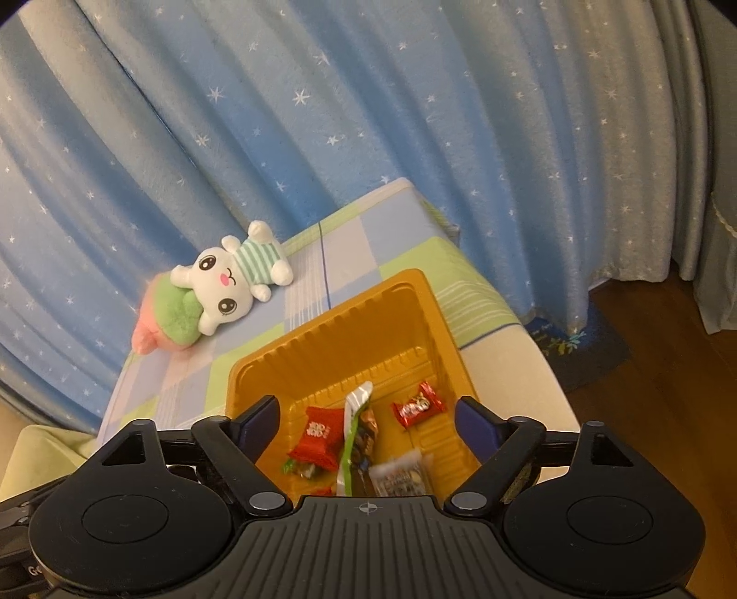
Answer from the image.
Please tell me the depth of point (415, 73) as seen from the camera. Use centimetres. about 54.9 cm
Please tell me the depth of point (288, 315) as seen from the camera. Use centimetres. about 47.3 cm
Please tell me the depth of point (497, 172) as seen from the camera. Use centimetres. about 71.3 cm
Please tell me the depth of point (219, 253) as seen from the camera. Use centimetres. about 49.8 cm
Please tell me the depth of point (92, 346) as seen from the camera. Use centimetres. about 82.4 cm
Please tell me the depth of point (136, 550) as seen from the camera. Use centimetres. about 3.6 cm
